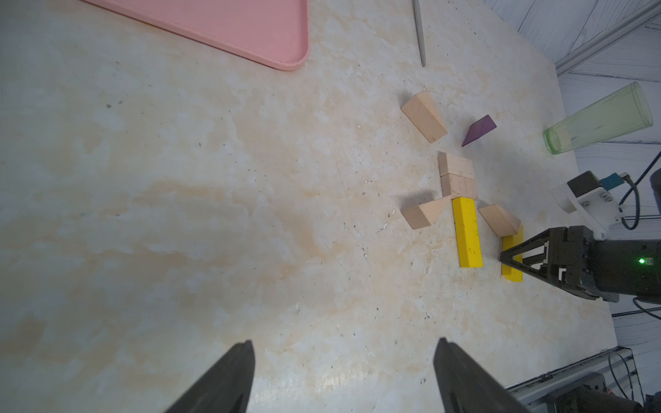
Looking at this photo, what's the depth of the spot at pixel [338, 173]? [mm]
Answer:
The depth is 244 millimetres.
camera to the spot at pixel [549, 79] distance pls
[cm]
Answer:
Depth: 62.0 centimetres.
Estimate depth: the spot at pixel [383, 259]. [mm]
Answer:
It's 250 millimetres away.
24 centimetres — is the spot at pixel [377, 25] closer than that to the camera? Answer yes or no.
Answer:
no
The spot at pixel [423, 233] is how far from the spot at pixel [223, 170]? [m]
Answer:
Somewhere around 0.230 metres.
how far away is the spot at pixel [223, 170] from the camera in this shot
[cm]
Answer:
The spot at pixel [223, 170] sits about 19.3 centimetres away.
